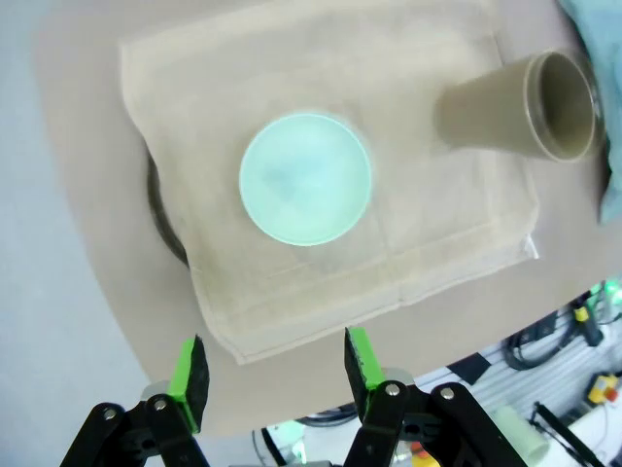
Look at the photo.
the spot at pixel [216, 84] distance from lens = 32.0 centimeters.
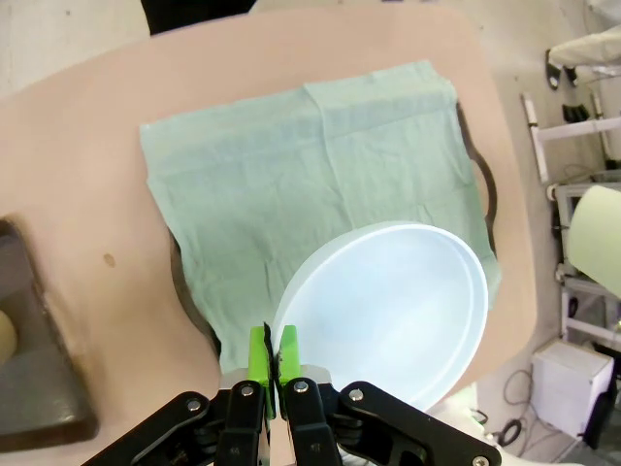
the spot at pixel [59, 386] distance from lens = 33.8 centimeters.
